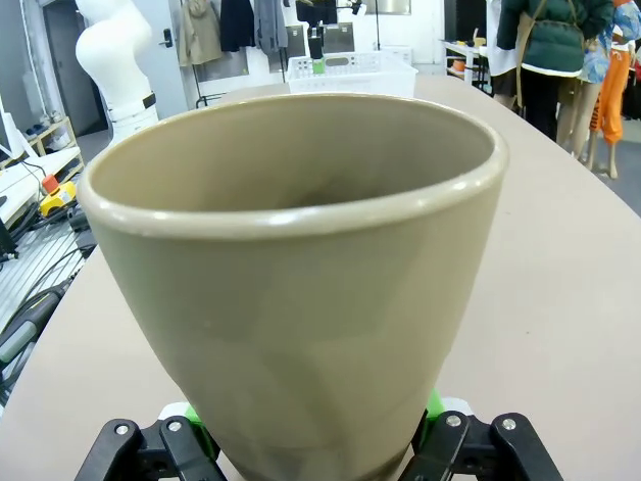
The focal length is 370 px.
Query: Can you tell how far the spot at (580, 108) is from the camera?
a: 83 cm
b: 159 cm
c: 43 cm
Result: b
Query: What's the depth of the spot at (595, 348) in this frame?
a: 30 cm
b: 19 cm
Result: b
Query: Relative to the camera, is the spot at (42, 46) nearer than the spot at (600, 39)?
a: No
b: Yes
Result: a
Query: Give the depth of the spot at (589, 27) relative to the camera.
a: 123 cm
b: 243 cm
Result: a
Query: Does the spot at (29, 59) or the spot at (540, 331) sit farther from the camera?
a: the spot at (29, 59)
b: the spot at (540, 331)
Result: a
